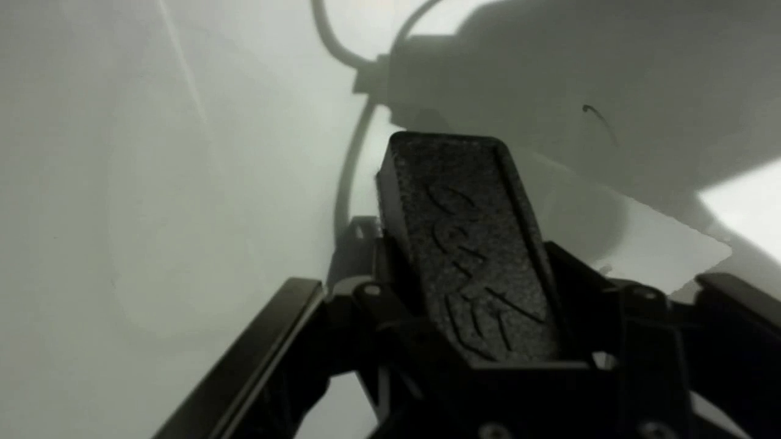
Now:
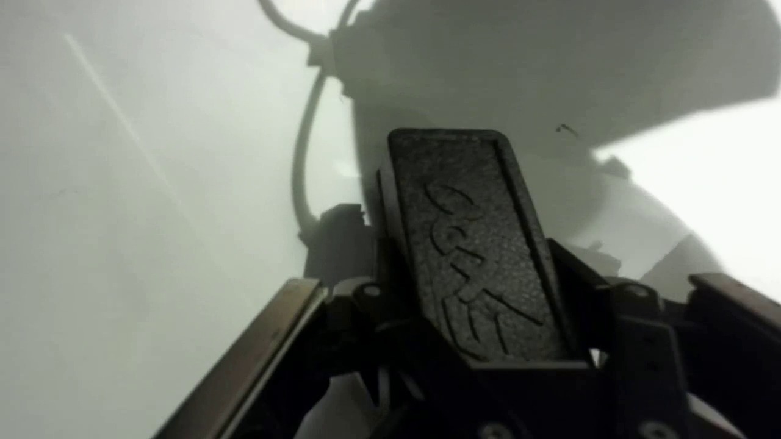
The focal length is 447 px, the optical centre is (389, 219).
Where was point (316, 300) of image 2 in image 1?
on the gripper
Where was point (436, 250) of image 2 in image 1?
moved
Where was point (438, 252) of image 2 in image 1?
moved
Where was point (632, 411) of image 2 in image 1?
on the gripper
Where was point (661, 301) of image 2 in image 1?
on the gripper
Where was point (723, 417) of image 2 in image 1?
on the gripper
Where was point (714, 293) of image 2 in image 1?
on the gripper
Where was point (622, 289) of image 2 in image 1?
on the gripper
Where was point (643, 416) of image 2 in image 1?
on the gripper
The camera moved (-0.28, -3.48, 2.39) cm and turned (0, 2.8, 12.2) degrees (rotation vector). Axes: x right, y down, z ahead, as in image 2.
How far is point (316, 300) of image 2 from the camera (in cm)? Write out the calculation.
In image 1: it moves with the camera, so can't triangulate
Depth ≈ 11.5 cm
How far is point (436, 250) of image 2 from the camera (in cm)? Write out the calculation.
In image 1: it moved, so can't triangulate
Depth ≈ 14.4 cm
